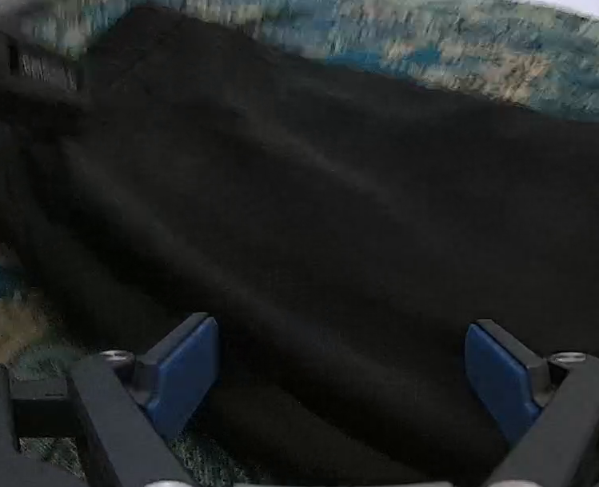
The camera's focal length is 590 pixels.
i need the depth for the spot at (350, 39)
I need it in inches. Reply in plain English.
Answer: Close to 16.3 inches.
What's the range from the camera to the spot at (57, 252) (inches)? Reply in plain English.
Answer: That's 7.8 inches.
Range to the spot at (332, 380) (inches)? Reply in plain English.
Answer: Close to 5.5 inches.
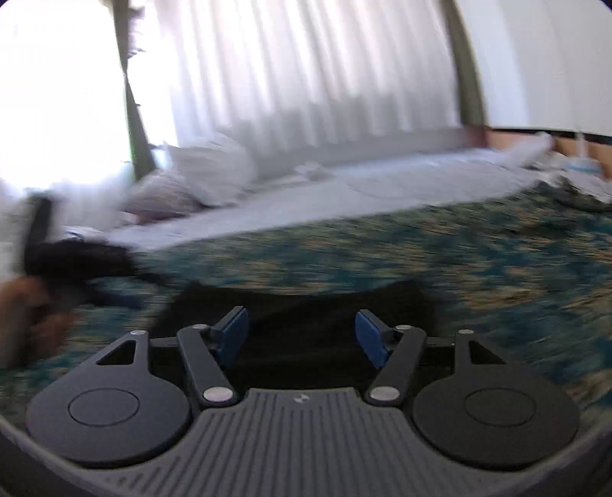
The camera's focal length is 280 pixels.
i need the depth for the spot at (448, 103)
I need it in inches. Reply in plain English.
Answer: Close to 55.0 inches.
What's the range from the camera to the spot at (493, 283) (inches)? Reply in plain English.
Answer: That's 10.8 inches.
Range to the spot at (383, 123) (inches)? Reply in plain English.
Answer: Close to 59.6 inches.
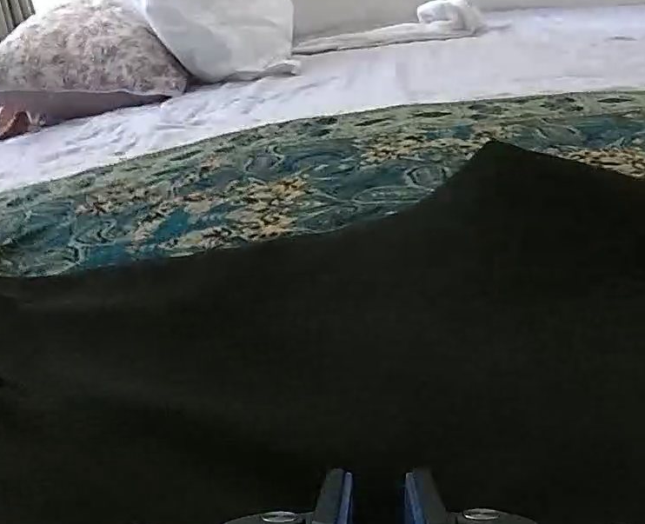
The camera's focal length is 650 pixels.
i need the depth for the spot at (144, 55)
I need it in inches. Reply in plain English.
Answer: Close to 40.1 inches.
What's the range from the camera to the spot at (209, 23) (inches)? Reply in plain English.
Answer: That's 38.4 inches.
Range to the spot at (229, 75) (inches)? Reply in plain English.
Answer: Close to 39.8 inches.
